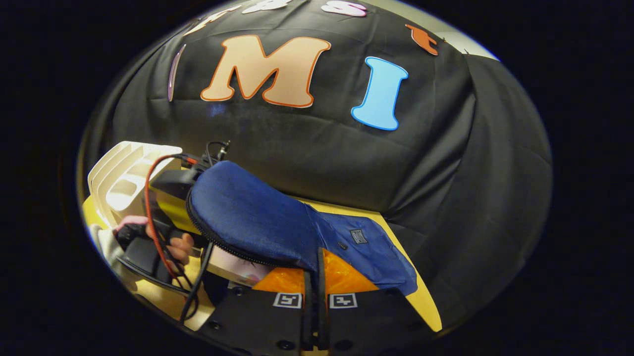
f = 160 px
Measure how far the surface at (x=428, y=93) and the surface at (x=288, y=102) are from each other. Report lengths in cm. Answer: 50.9 centimeters.
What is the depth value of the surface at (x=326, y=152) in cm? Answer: 47.4 centimeters.
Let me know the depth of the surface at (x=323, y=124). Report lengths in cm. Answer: 43.6 centimeters.
